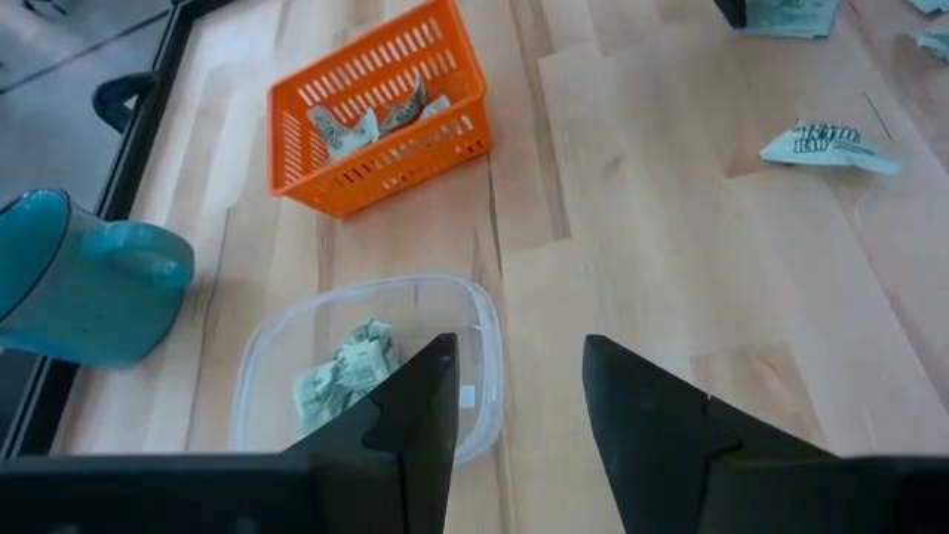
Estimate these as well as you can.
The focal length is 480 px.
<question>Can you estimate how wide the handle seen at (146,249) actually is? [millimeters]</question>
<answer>32</answer>
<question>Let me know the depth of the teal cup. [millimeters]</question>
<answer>310</answer>
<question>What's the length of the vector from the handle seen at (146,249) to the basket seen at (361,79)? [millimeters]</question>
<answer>191</answer>
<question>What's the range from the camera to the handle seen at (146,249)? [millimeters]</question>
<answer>316</answer>
